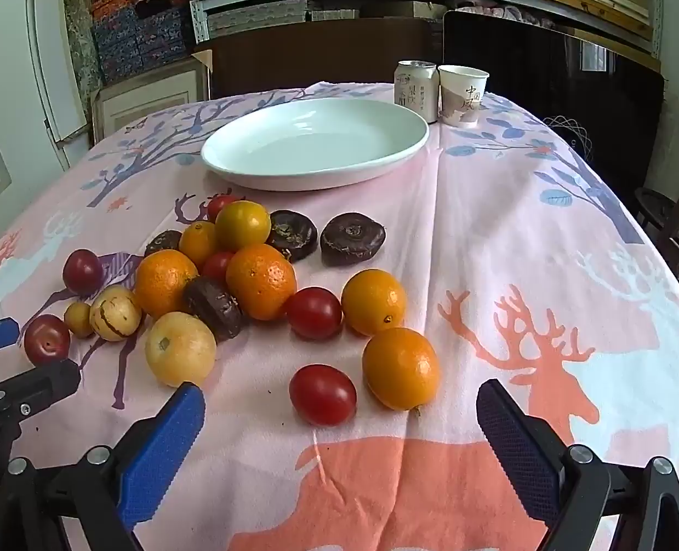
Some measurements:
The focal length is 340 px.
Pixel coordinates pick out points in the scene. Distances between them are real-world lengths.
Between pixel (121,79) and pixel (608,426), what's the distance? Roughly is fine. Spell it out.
One thousand eight hundred forty-eight millimetres
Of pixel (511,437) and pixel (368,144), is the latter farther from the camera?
Yes
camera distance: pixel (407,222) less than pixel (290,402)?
No
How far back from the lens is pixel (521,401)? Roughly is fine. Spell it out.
One hundred fifty-three millimetres
